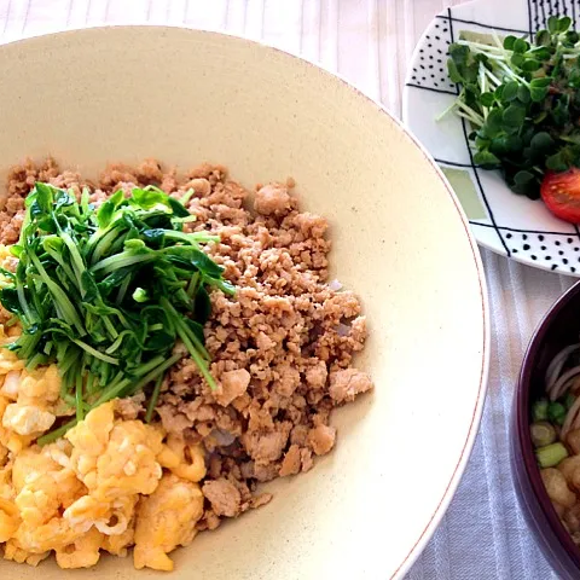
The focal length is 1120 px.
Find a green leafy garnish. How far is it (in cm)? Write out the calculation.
Location: (109, 293)
Endpoints: (106, 201), (114, 396)
Apparent size = √((114 − 106)² + (396 − 201)²) = 195 px
Actual size ≈ 5.5 cm
Depth = focal length × actual size ÷ apparent size = 1120 × 5.5 ÷ 195 = 31.6 cm
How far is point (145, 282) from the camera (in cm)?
31.8
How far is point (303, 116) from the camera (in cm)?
36.1
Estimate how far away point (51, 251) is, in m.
0.31
